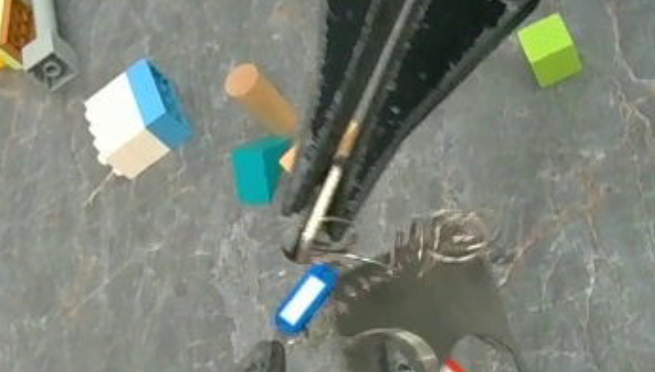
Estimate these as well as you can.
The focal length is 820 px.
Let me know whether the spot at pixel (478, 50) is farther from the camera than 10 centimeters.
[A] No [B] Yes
B
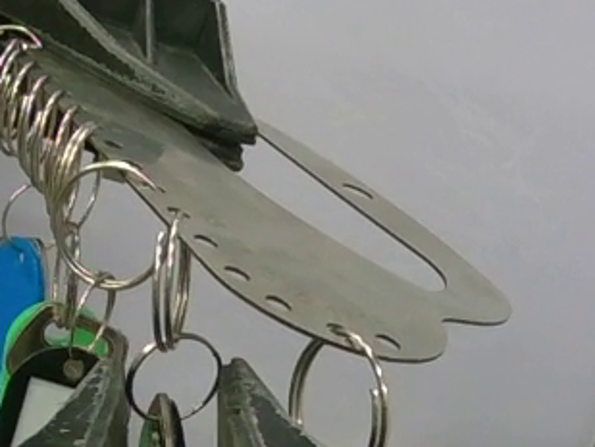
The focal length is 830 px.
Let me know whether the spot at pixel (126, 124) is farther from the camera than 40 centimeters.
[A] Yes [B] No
B
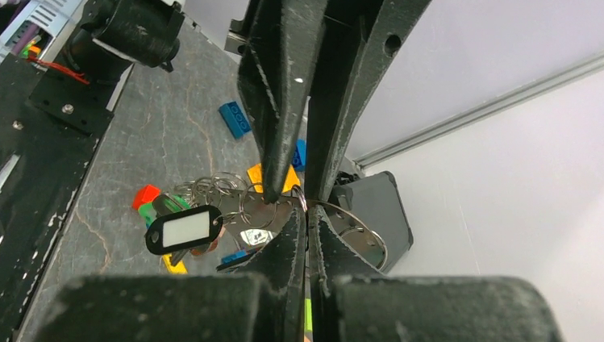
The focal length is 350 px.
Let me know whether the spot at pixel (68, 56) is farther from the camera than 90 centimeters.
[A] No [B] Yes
A
